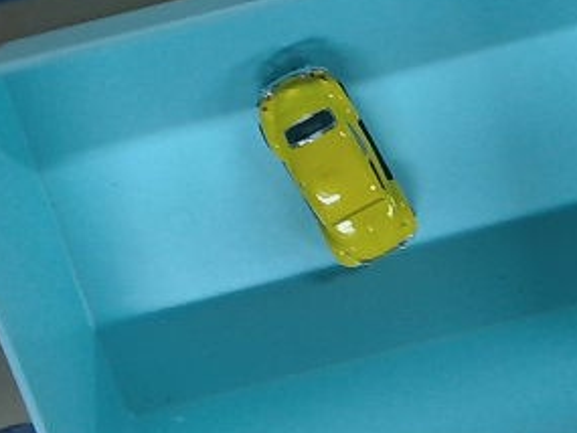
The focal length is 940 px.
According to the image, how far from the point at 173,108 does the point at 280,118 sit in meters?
0.06

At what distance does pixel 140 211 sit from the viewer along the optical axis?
497 millimetres

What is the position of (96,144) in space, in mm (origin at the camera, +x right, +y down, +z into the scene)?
(-98, -37, 481)

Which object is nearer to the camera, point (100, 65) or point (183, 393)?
point (100, 65)

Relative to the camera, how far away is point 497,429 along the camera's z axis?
467 millimetres

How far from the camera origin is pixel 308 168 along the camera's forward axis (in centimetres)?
45.6

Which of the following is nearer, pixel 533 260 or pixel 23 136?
pixel 23 136

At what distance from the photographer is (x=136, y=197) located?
0.49 metres

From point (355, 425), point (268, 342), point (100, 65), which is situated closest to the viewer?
point (100, 65)

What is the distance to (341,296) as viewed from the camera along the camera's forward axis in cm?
52.4

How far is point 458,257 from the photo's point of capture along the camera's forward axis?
51.8 centimetres

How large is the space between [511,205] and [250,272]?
145 mm

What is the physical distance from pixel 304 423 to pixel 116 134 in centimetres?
18.1

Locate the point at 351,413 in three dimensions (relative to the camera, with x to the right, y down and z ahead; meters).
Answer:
(0.033, 0.103, 0.505)

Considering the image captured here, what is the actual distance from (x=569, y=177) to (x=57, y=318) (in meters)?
0.28

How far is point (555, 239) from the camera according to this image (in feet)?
1.69

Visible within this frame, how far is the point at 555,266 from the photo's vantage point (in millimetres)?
523

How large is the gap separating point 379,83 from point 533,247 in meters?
0.13

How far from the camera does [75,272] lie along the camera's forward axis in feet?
1.67

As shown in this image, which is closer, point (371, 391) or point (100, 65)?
point (100, 65)

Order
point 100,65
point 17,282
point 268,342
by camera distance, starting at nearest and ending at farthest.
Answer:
1. point 17,282
2. point 100,65
3. point 268,342

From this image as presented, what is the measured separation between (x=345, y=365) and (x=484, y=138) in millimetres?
151

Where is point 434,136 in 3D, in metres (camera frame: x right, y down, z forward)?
(0.076, -0.042, 0.489)
